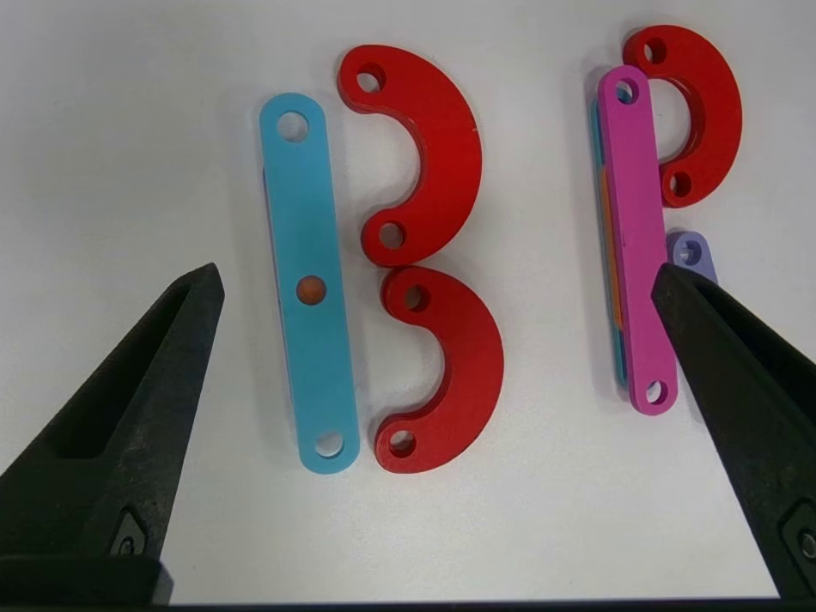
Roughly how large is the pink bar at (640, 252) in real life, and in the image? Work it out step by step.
Actual size ≈ 13.0 cm
Endpoints: (621, 67), (657, 414)
Size in the image = √((657 - 621)² + (414 - 67)²) = 349 px
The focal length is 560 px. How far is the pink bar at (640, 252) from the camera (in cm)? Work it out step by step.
Depth = focal length × actual size / size in the image = 560 × 13.0 / 349 = 20.9 cm
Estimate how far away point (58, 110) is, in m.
0.163
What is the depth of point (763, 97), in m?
0.229
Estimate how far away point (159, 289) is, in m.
0.172
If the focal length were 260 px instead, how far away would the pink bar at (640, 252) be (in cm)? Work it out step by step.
Depth = focal length × actual size / size in the image = 260 × 13.0 / 349 = 9.7 cm
